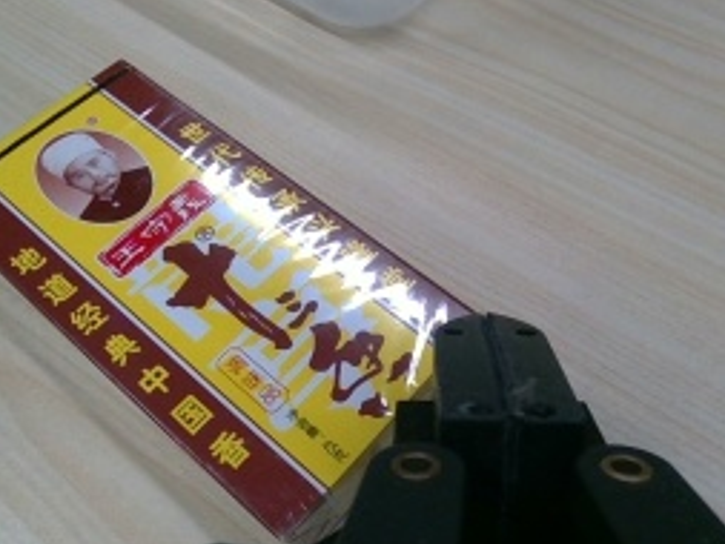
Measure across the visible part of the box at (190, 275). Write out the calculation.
Physical span ≈ 5.9 cm
Edges: (114, 379), (270, 167)
Span in the image = sqrt((270 - 114)^2 + (379 - 167)^2) = 263 px
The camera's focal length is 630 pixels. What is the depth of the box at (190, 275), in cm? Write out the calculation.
Depth = focal length * physical span / span in the image = 630 * 5.9 / 263 = 14.1 cm
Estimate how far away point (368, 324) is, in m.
0.132
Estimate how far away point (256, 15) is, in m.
0.206
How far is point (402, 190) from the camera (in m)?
0.174
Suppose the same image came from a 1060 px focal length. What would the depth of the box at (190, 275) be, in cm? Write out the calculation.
Depth = focal length * physical span / span in the image = 1060 * 5.9 / 263 = 23.8 cm
